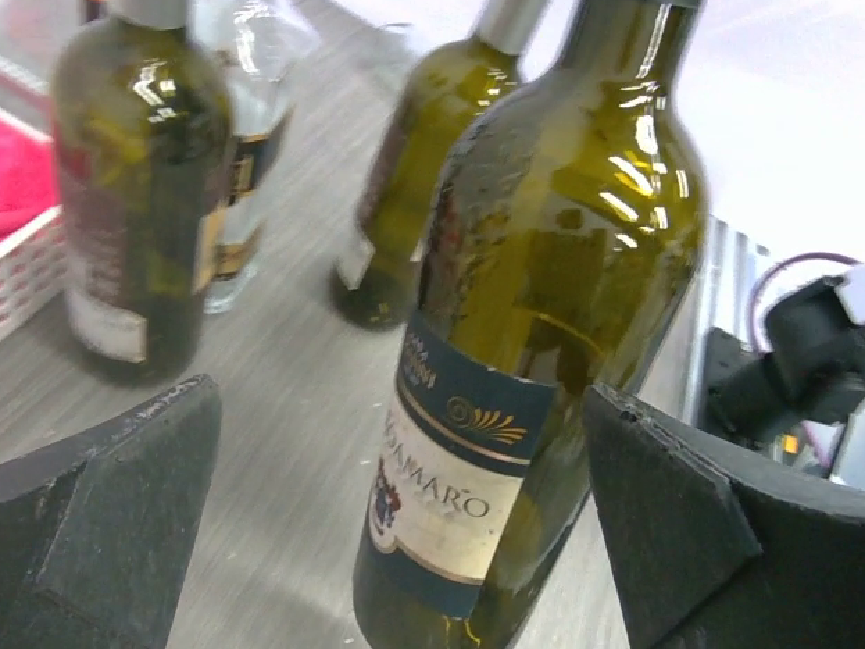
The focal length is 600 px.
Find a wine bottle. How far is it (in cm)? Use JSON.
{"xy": [138, 86], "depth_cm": 22.0}
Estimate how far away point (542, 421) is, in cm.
15.7
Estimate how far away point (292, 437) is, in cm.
38.2
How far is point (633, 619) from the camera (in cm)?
11.4
